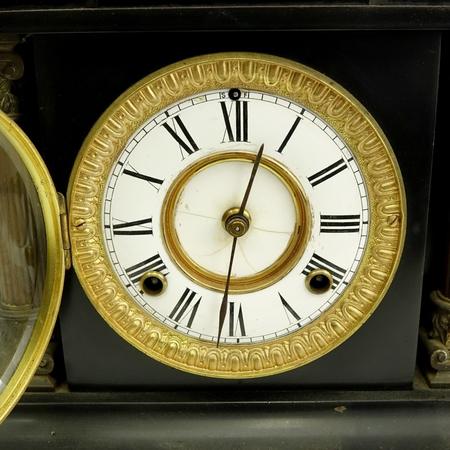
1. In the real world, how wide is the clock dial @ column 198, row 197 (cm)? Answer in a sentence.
The true width of the clock dial @ column 198, row 197 is 16.4 cm.
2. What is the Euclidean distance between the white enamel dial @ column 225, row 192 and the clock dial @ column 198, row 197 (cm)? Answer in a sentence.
From the white enamel dial @ column 225, row 192 to the clock dial @ column 198, row 197 it is 1.4 cm.
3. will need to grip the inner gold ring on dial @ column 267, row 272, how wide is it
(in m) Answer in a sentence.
Measured across, the inner gold ring on dial @ column 267, row 272 comes to 0.075 m.
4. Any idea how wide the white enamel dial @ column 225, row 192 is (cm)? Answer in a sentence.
Width-wise, the white enamel dial @ column 225, row 192 comes in at 13.1 cm.
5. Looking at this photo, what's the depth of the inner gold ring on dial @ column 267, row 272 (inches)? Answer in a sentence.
Relative to the camera, the inner gold ring on dial @ column 267, row 272 sits at a depth of 15.9 in.
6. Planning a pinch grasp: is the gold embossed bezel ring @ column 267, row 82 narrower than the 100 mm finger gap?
no
